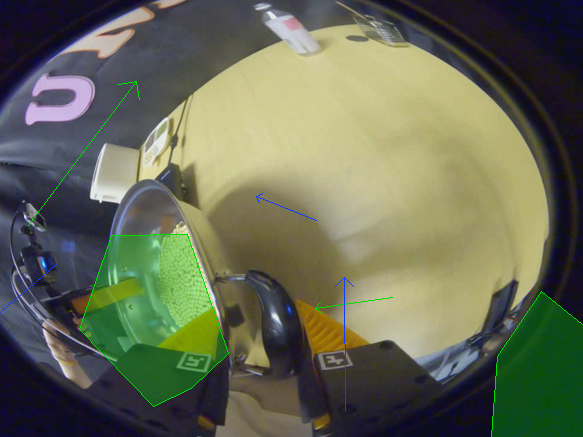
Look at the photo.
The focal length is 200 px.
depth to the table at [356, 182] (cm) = 22.6
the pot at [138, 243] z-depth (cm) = 22.0
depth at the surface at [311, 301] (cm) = 23.8
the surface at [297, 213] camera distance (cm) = 25.7
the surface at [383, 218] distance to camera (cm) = 21.1
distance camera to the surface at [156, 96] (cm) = 36.2
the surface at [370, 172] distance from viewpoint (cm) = 22.0
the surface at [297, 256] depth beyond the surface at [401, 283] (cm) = 5.8
